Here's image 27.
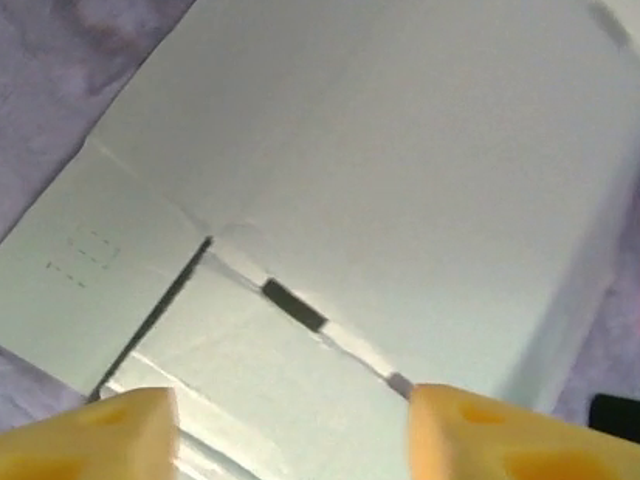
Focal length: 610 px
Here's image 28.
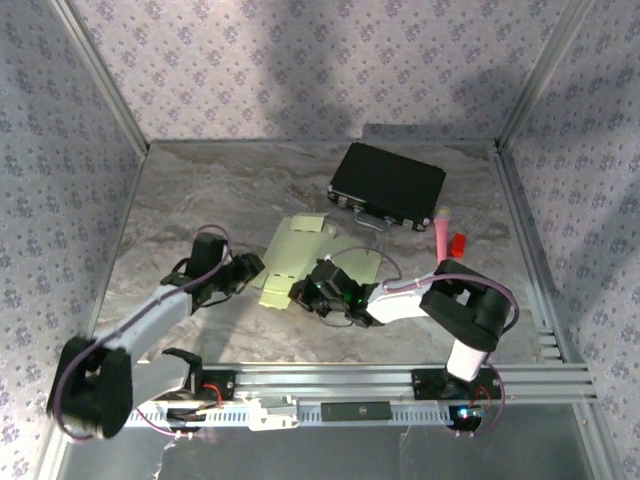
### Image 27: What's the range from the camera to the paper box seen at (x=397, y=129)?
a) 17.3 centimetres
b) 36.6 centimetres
a) 17.3 centimetres

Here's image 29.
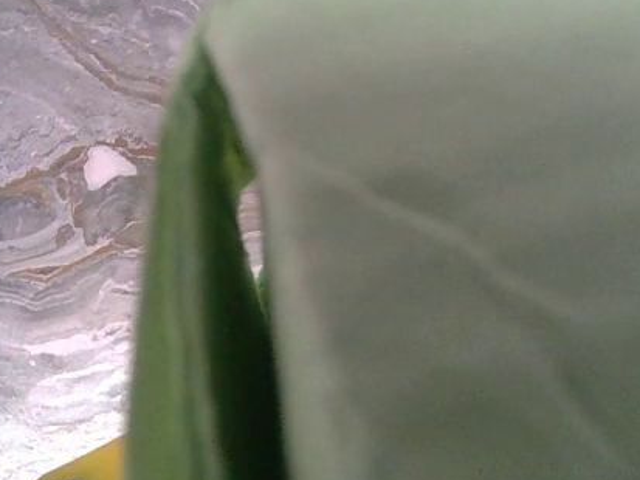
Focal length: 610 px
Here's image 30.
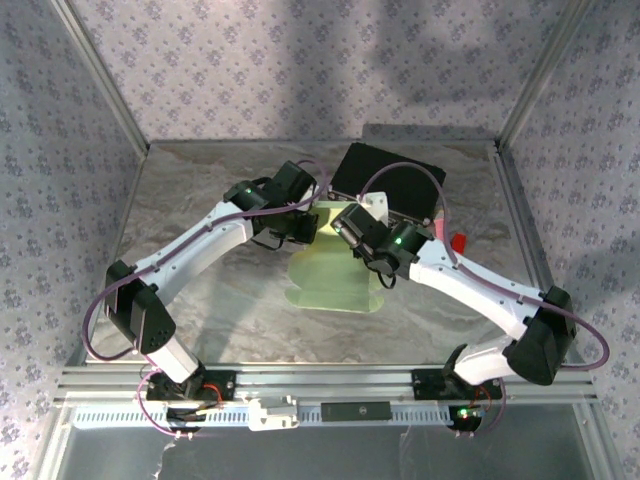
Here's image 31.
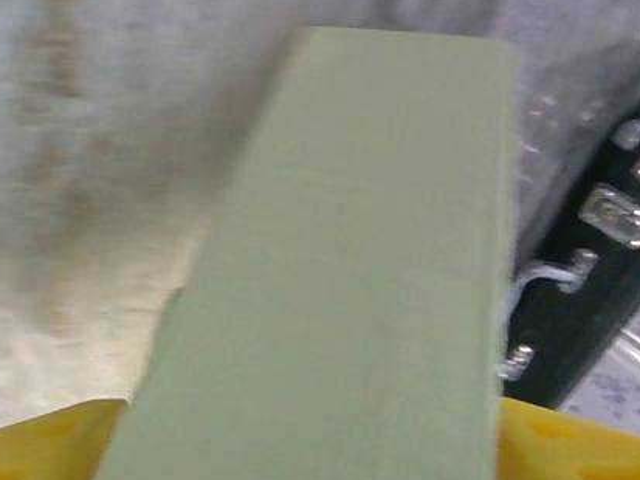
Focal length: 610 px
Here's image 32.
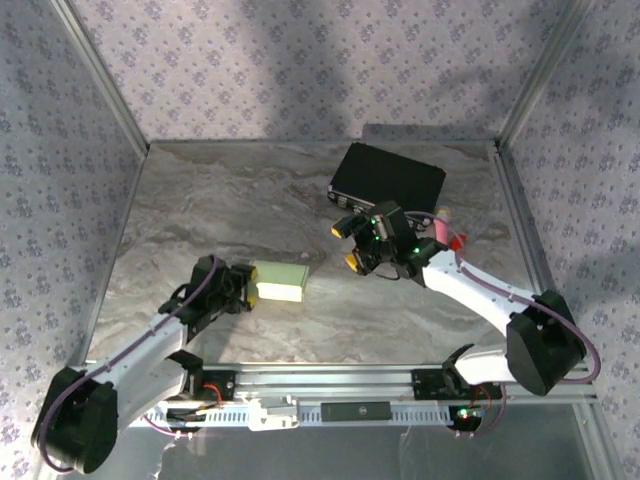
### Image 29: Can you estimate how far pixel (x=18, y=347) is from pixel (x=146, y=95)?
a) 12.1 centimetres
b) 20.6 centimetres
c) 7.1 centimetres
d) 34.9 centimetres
a) 12.1 centimetres

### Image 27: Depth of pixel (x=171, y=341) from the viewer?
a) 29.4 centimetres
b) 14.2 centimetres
b) 14.2 centimetres

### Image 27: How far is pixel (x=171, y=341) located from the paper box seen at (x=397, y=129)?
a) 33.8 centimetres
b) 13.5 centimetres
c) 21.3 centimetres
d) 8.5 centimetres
d) 8.5 centimetres

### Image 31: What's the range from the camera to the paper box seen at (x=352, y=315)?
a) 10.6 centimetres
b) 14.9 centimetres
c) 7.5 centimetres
c) 7.5 centimetres

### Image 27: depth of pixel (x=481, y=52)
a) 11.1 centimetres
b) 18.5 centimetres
b) 18.5 centimetres

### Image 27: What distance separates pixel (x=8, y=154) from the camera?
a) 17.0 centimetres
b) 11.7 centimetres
b) 11.7 centimetres

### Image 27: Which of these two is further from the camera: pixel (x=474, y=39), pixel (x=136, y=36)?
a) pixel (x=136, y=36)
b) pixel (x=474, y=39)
b) pixel (x=474, y=39)

